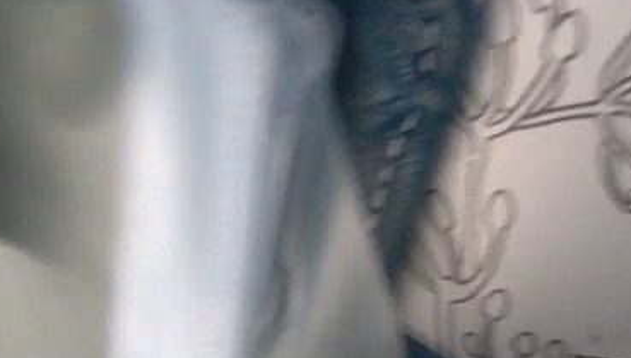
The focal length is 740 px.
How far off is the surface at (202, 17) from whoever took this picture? 72mm
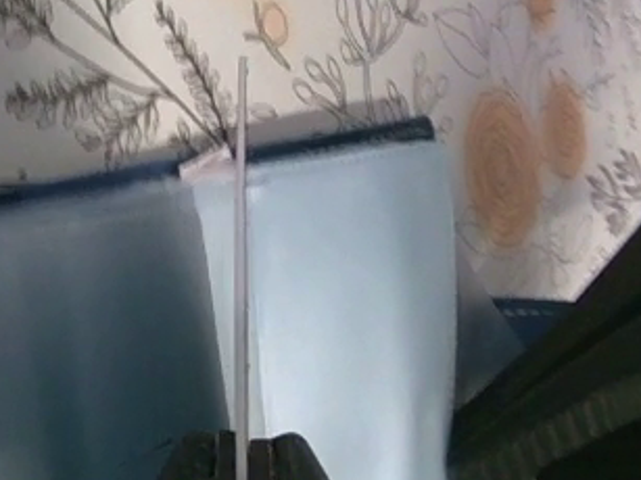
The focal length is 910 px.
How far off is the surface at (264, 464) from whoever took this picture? 85mm
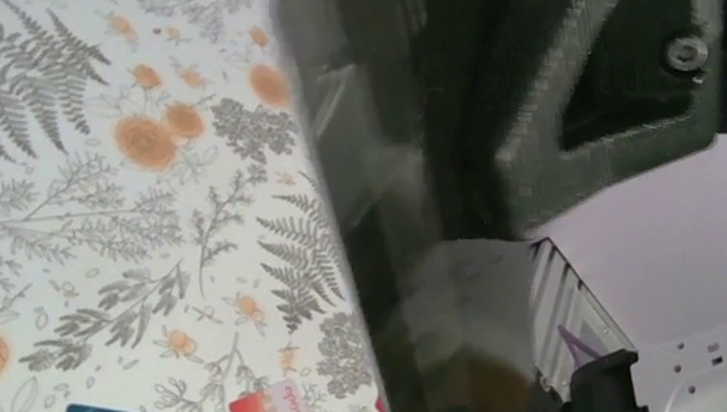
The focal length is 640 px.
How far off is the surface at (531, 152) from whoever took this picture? 79mm
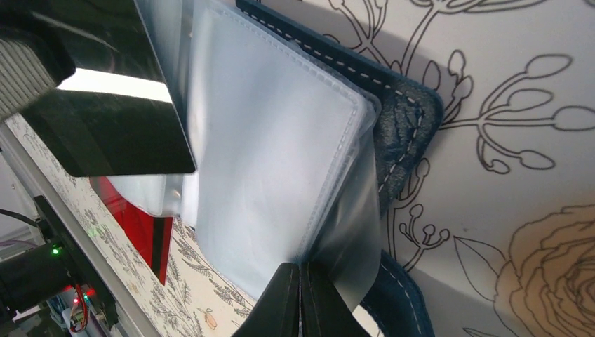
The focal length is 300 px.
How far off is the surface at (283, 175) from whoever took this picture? 80mm
